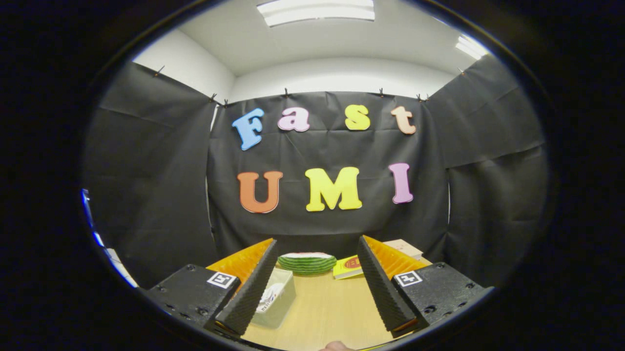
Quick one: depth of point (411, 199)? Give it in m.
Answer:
About 0.953 metres from the camera.
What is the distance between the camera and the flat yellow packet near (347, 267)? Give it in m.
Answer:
Around 0.651 metres.
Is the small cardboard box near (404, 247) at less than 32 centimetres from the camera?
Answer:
No
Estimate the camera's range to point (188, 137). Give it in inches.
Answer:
30.6 inches.
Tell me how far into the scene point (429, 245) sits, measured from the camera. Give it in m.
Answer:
The depth is 0.879 metres.
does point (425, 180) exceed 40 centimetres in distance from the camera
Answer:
Yes
